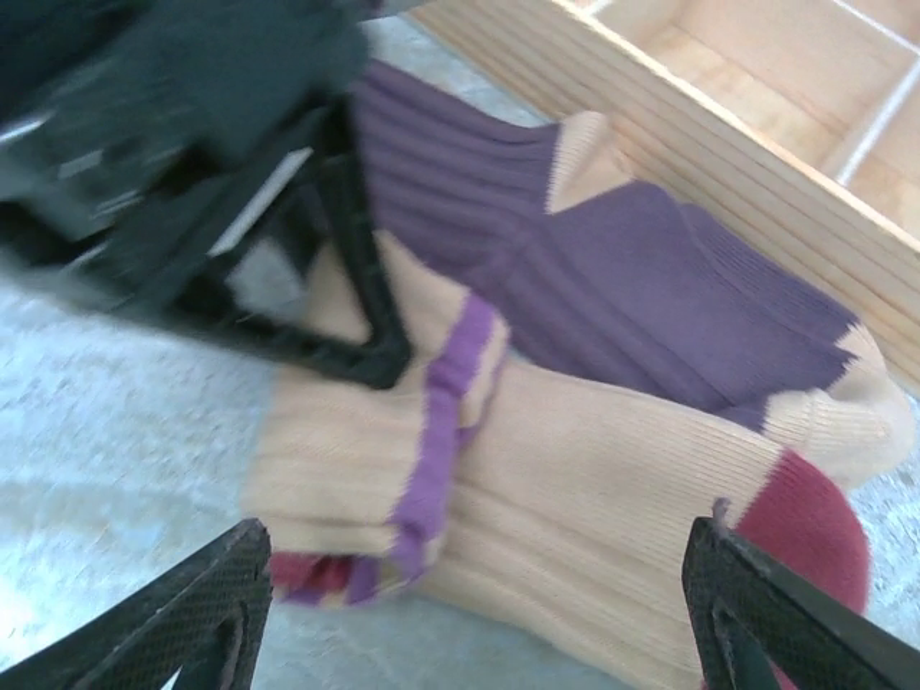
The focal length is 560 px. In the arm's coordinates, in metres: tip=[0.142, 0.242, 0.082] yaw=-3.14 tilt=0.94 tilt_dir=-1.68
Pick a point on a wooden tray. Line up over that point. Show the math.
Wooden tray: at (771, 111)
Where the gripper would land: (440, 583)
Error right in the picture ~ 0.159 m
Error up in the picture ~ 0.218 m
Picture right, in the arm's axes = (cos(yaw), sin(yaw)) = (cos(-3.14), sin(-3.14)) = (-1.000, -0.002)
Picture up, in the arm's axes = (-sin(yaw), cos(yaw)) = (0.002, -1.000)
Move = error right * picture right + error up * picture up = 0.159 * (-1.000, -0.002) + 0.218 * (0.002, -1.000) = (-0.159, -0.218) m
New position = tip + move = (0.142, 0.242) + (-0.159, -0.218) = (-0.017, 0.024) m
Length of the move = sqrt((-0.159)**2 + (-0.218)**2) = 0.270 m
Lined up before the move (within 0.02 m)? 0.270 >= 0.02, so no
